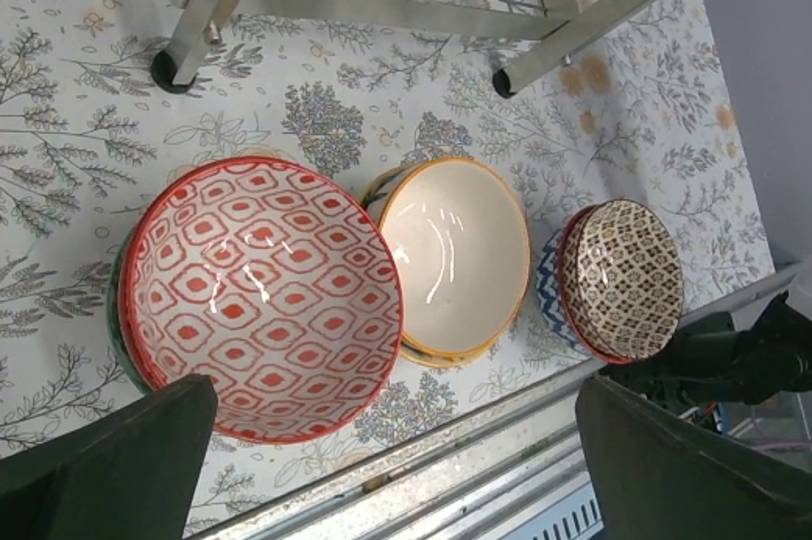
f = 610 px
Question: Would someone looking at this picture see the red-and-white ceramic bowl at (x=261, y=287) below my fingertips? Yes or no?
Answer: No.

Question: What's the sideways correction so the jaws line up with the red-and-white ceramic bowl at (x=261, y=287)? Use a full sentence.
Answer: The side offset from the fingertips to the red-and-white ceramic bowl at (x=261, y=287) works out to 67 millimeters to the left.

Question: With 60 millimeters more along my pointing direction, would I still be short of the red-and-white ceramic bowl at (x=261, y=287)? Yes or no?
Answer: Yes.

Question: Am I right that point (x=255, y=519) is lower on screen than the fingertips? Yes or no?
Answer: Yes.

